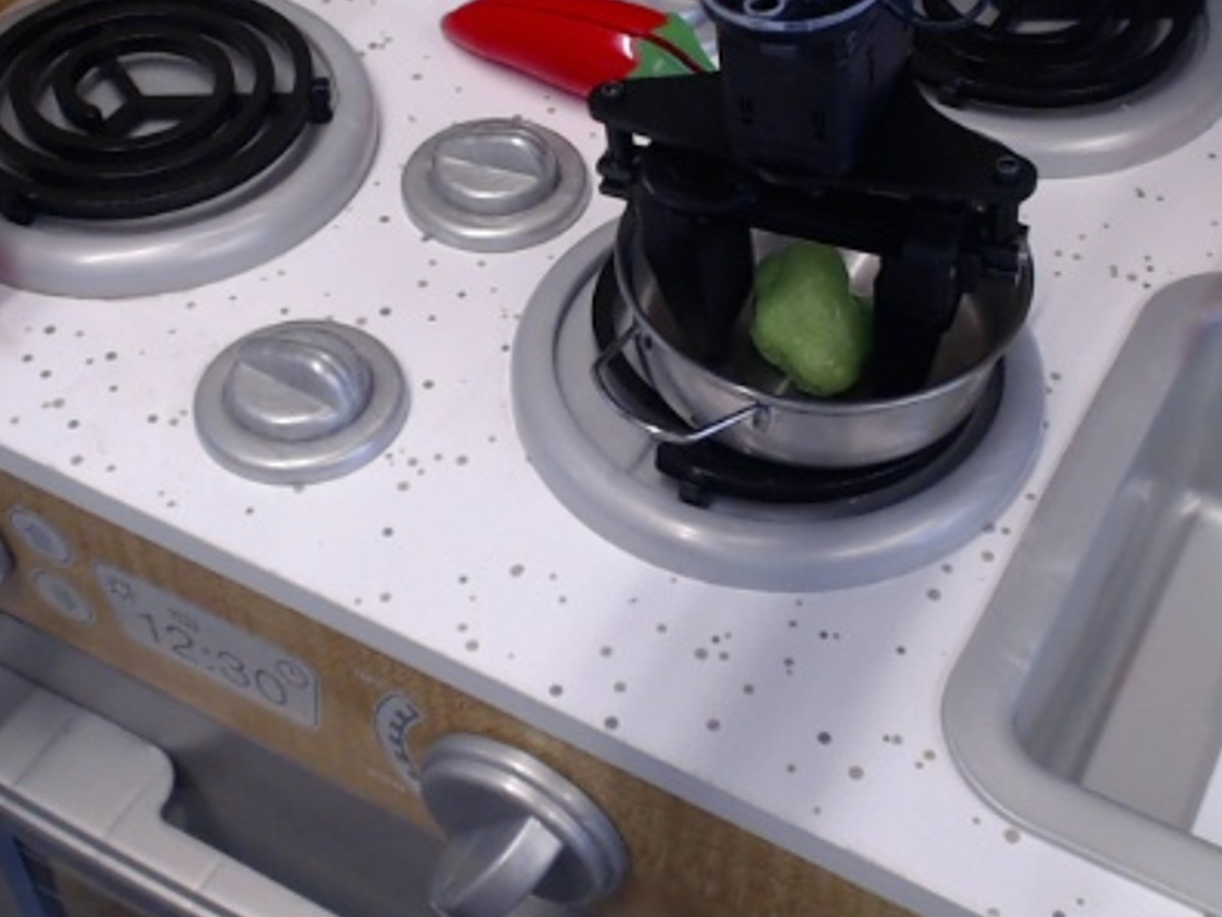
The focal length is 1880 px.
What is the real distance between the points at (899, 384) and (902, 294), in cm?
3.3
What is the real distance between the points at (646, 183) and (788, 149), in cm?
4.0
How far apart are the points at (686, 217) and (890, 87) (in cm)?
5.3
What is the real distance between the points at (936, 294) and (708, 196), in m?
0.058
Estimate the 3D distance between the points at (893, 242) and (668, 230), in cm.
5.2
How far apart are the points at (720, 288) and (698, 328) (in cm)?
1.2
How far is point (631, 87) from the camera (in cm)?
42.4
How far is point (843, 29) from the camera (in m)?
0.364
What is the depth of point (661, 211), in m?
0.423
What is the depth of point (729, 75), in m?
0.388
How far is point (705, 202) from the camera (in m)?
0.429
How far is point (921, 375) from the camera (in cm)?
43.1
